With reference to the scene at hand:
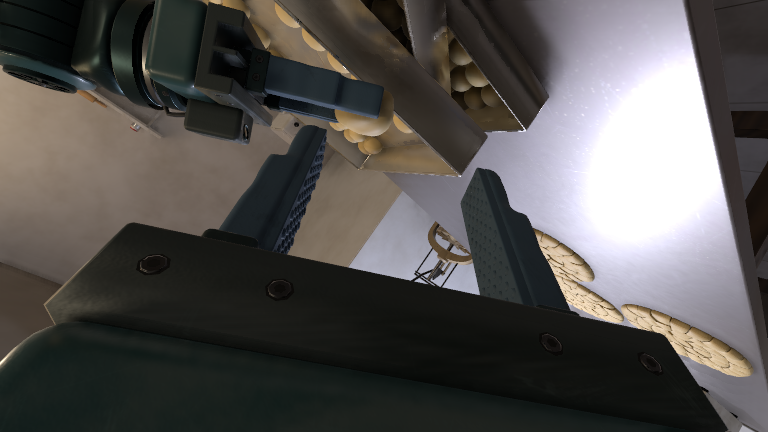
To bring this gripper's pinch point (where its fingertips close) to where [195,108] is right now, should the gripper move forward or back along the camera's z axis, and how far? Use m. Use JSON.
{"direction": "forward", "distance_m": 0.077}

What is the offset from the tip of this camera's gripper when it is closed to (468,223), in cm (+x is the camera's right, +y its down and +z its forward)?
(2.9, 2.4, -0.8)

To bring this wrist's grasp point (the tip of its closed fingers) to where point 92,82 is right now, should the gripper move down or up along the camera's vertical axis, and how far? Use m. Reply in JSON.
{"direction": "up", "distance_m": 0.070}

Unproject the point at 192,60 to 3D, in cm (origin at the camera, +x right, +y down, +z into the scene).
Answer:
(-10.5, -8.5, 19.0)

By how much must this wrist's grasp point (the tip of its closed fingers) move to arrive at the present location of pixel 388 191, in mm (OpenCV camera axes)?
(28, -164, 2466)

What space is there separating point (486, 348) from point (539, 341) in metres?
0.012

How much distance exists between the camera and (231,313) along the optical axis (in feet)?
0.177

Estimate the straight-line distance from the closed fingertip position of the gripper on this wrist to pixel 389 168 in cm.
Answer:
52.0

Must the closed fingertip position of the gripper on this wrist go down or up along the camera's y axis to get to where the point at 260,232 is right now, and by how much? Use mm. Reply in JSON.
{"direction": "down", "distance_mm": 25}

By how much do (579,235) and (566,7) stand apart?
2.112ft

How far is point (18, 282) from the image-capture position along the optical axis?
102.89 inches

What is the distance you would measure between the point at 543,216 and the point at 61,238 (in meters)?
3.605

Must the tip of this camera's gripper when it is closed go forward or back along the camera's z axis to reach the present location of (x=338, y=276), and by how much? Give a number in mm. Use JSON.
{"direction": "back", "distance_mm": 86}

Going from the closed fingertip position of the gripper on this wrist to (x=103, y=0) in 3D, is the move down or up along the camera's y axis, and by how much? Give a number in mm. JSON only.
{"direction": "up", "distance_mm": 109}

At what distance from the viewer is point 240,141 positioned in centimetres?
24.3

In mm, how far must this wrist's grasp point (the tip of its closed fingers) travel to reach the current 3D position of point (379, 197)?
2509

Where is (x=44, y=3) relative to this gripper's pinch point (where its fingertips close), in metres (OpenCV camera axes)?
(-0.205, -0.104, 0.053)

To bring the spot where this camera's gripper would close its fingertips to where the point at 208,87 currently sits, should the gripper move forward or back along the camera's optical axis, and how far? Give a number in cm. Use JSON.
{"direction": "forward", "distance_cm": 4.0}

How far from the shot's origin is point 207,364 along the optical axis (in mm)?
47

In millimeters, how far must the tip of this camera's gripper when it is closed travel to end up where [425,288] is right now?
90
